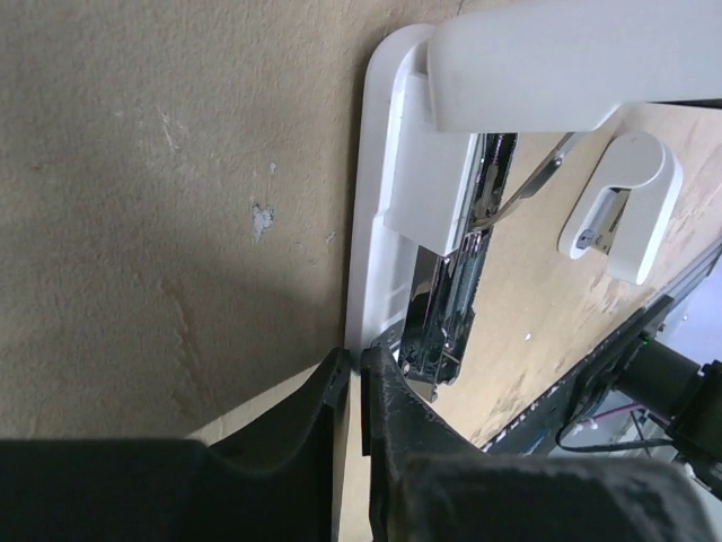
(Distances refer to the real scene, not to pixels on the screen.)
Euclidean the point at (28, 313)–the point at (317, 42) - 2.9 in.
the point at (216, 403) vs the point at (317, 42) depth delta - 1.3 in.
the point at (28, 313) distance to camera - 3.5 in.
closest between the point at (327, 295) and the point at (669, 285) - The point at (327, 295).
